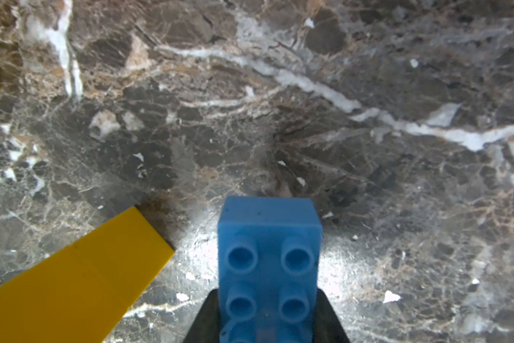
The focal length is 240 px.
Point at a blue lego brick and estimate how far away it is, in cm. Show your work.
Location: (270, 230)
Edge pixels: (219, 283), (316, 283)
Apparent size = 316 − 219 = 97 px
Physical size ≈ 3.0 cm
Depth = focal length × physical size ÷ apparent size = 240 × 3.0 ÷ 97 = 7.4 cm
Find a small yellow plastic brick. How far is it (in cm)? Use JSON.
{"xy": [38, 325], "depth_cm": 6.9}
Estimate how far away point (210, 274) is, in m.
0.130
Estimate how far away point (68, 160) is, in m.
0.127
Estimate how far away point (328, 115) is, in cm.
11.0
